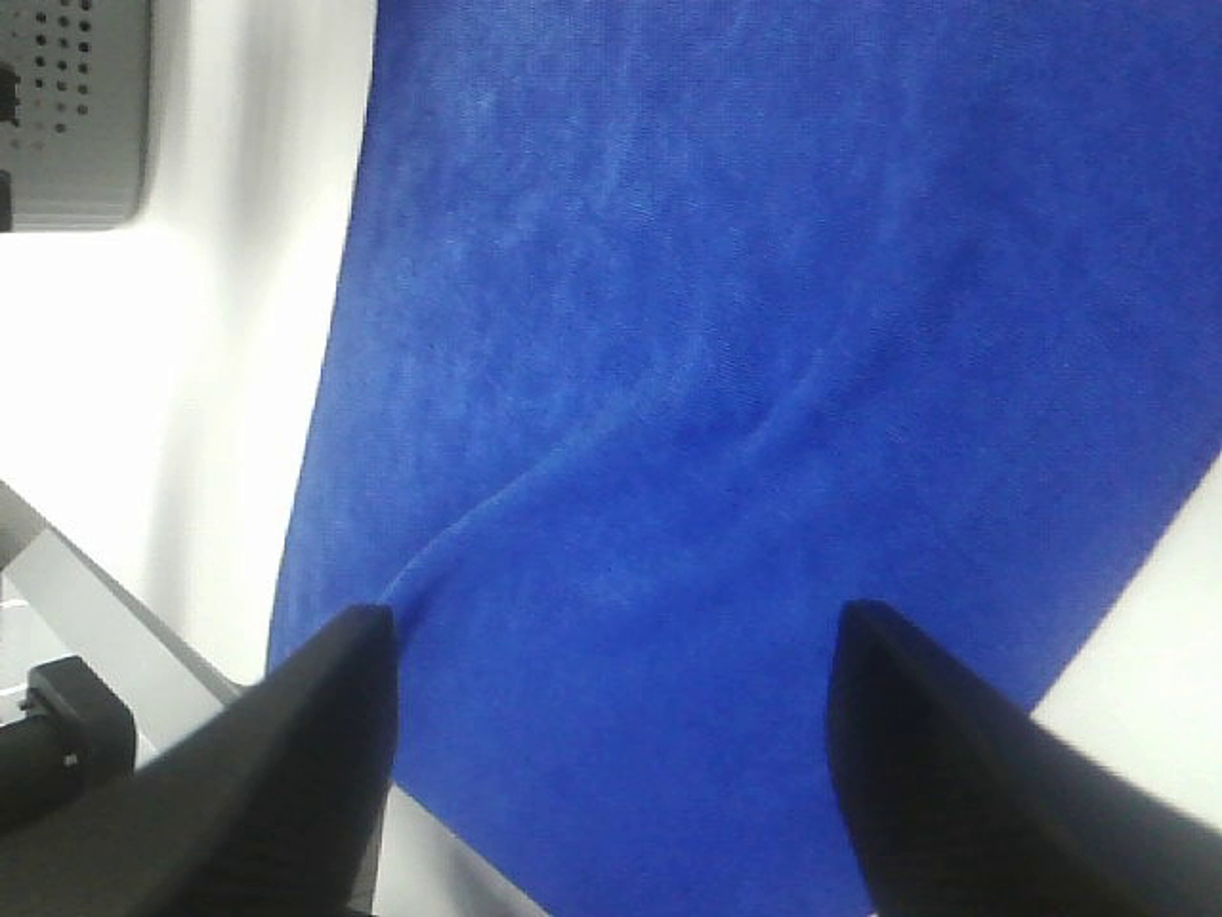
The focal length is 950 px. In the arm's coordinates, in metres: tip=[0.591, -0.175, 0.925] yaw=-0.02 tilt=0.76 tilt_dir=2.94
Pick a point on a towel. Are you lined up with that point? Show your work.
Towel: at (766, 383)
Going straight down, the gripper lands at: (1069, 432)
Gap right in the picture ≈ -0.089 m
Gap up in the picture ≈ 0.001 m
Picture right, in the arm's axes = (cos(yaw), sin(yaw)) = (cos(-0.02), sin(-0.02)) = (1.000, -0.020)
Picture up, in the arm's axes = (-sin(yaw), cos(yaw)) = (0.020, 1.000)
Move = gap right × picture right + gap up × picture up = -0.089 × (1.000, -0.020) + 0.001 × (0.020, 1.000) = (-0.089, 0.003) m
Target = tip + move = (0.591, -0.175) + (-0.089, 0.003) = (0.502, -0.172) m
Distance to move = √((-0.089)² + 0.003²) = 0.089 m
Lined up (within 0.02 m)? 0.089 ≥ 0.02, so no
